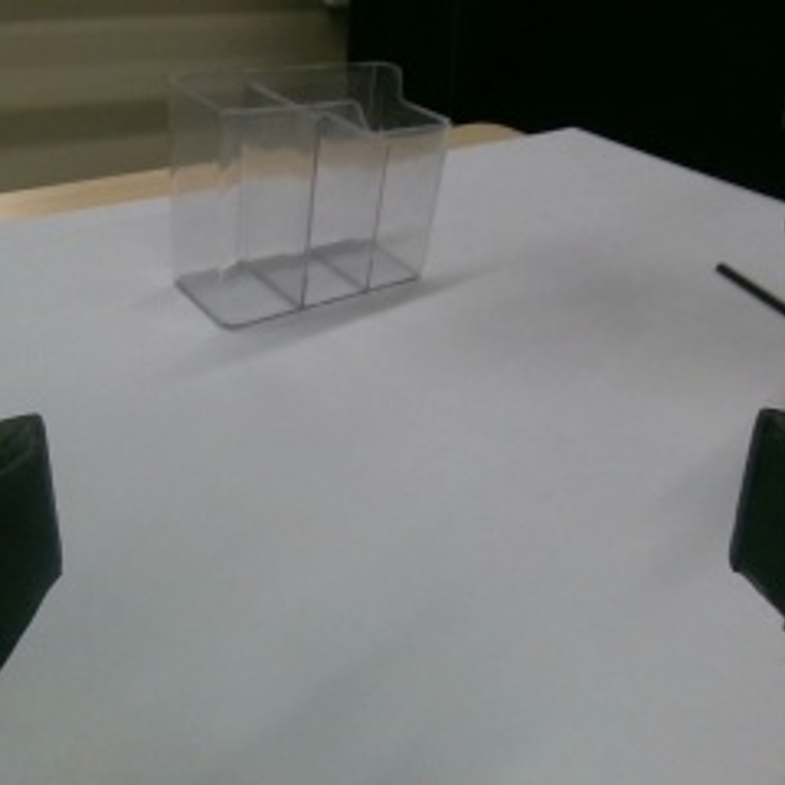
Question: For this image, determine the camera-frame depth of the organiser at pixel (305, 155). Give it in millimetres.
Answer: 303 millimetres, roughly.

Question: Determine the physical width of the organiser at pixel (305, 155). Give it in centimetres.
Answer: Maybe 13 centimetres.

